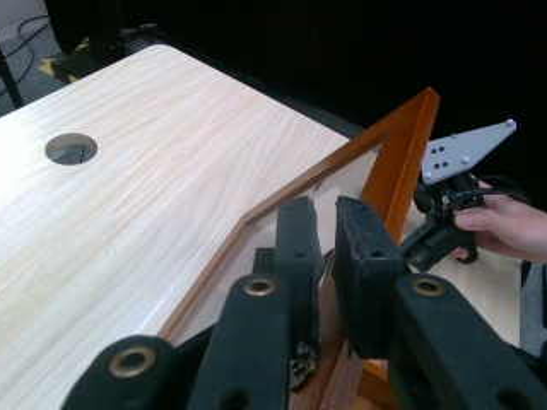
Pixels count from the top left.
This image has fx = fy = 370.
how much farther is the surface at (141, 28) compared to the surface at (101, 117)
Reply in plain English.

About 1107 mm further away.

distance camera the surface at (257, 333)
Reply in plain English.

Estimated at 60 mm.

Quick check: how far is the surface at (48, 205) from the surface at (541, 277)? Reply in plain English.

Roughly 1714 mm.

